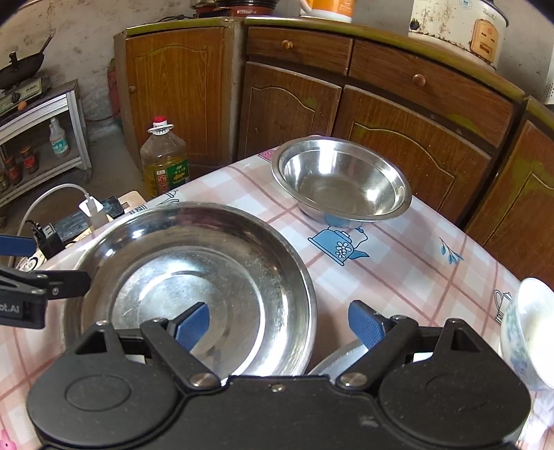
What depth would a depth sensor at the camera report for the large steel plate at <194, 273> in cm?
about 22.4 cm

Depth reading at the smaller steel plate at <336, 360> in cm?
about 16.1 cm

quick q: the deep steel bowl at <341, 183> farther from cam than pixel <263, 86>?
no

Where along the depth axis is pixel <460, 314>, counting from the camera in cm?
about 21.9 cm

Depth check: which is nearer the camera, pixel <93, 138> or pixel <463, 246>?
pixel <463, 246>

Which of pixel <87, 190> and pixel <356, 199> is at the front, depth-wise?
pixel <356, 199>

